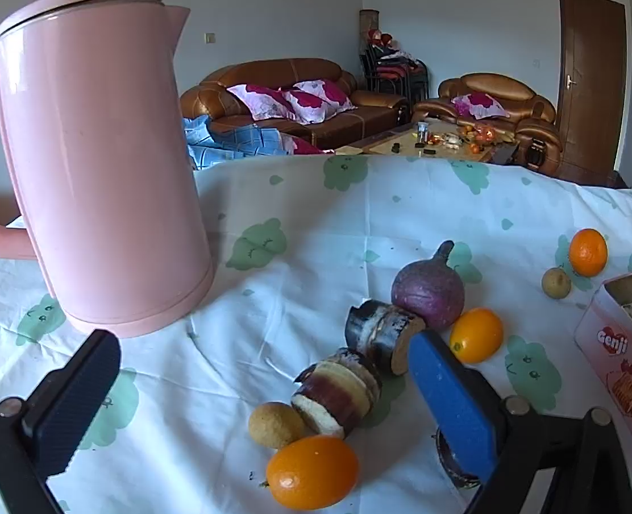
The point at (x=520, y=179) and the point at (x=249, y=431) differ in depth, and the closer of them is the point at (x=249, y=431).
Measured from the camera, the point at (x=226, y=452) is 6.0 inches away.
Measured from the camera, the point at (x=379, y=70) is 140.5 inches away.
The camera is separated from the point at (x=166, y=435) by 6.1 inches.
The depth of the point at (x=145, y=435) is 6.0 inches.
From the point at (x=249, y=431) to the point at (x=520, y=179) it is 13.6 inches.
The estimated depth of the point at (x=521, y=158) from the camera is 107.2 inches.
